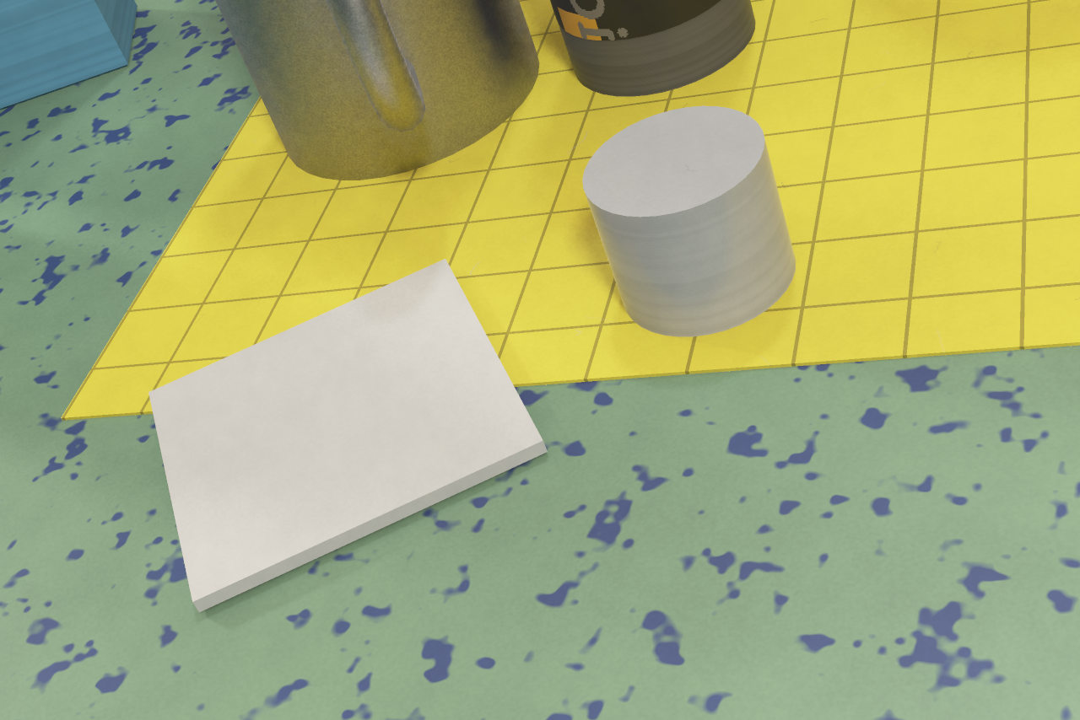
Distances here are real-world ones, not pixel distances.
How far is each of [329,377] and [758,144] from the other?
0.313 ft

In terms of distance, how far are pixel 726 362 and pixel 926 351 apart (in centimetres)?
3.6

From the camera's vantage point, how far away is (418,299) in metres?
0.335

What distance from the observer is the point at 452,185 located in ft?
1.217

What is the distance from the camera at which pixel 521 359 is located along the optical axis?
12.39 inches

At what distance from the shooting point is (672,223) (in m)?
0.288

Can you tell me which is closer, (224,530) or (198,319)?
(224,530)

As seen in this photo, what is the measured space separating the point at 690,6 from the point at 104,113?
18.0cm

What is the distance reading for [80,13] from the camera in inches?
18.26

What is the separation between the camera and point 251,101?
0.435 meters

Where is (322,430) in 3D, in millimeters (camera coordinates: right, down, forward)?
(-41, 13, 312)

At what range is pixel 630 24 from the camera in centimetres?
36.4

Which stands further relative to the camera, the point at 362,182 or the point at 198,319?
the point at 362,182

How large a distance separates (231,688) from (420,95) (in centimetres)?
13.4

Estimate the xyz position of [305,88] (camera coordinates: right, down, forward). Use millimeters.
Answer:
(-53, -61, 371)

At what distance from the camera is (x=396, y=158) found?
37.9 cm

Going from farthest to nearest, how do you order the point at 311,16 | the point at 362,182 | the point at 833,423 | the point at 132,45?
1. the point at 132,45
2. the point at 362,182
3. the point at 311,16
4. the point at 833,423

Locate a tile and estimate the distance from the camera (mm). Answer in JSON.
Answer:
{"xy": [335, 432], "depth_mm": 310}
